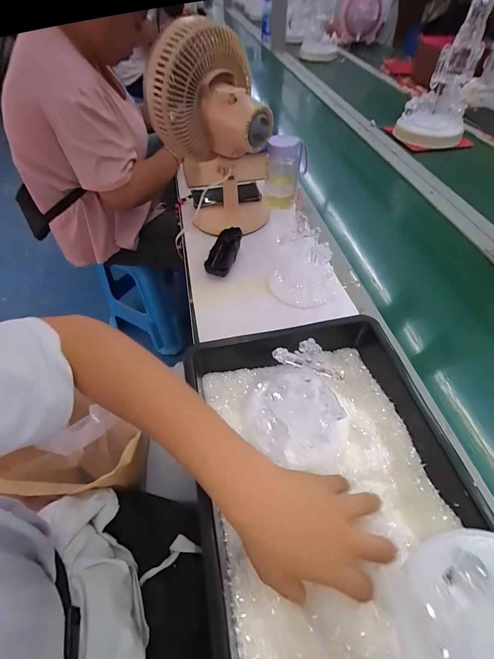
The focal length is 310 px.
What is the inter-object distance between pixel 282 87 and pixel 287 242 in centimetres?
213.3

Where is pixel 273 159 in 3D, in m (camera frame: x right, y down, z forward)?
(0.061, -0.399, 0.740)

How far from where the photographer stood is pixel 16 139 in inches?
31.27

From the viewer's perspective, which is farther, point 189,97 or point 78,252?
point 78,252

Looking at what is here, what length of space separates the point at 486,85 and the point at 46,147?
1558 mm

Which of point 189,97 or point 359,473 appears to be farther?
point 189,97

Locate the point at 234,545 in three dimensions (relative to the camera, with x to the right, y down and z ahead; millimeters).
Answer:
(-14, 238, 347)

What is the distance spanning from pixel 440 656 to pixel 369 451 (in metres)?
0.176

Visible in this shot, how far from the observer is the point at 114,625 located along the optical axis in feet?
1.190

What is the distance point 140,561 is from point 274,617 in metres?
0.253

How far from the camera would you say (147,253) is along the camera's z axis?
961 millimetres

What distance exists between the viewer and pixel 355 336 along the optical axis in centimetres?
47.2

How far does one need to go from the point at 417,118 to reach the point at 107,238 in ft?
3.553

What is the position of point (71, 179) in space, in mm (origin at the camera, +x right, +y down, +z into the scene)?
(-436, -372, 780)

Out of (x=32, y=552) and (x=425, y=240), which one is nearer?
(x=32, y=552)

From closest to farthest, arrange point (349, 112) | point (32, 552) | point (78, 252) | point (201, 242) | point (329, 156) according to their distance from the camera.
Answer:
point (32, 552) < point (201, 242) < point (78, 252) < point (349, 112) < point (329, 156)

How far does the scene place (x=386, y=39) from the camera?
6.546 ft

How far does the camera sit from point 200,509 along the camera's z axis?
505 mm

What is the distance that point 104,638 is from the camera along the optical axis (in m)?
0.353

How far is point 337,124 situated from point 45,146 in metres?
1.066

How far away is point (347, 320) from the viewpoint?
447mm

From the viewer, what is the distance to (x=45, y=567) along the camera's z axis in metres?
0.341

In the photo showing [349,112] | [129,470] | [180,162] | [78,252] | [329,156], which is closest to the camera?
[129,470]
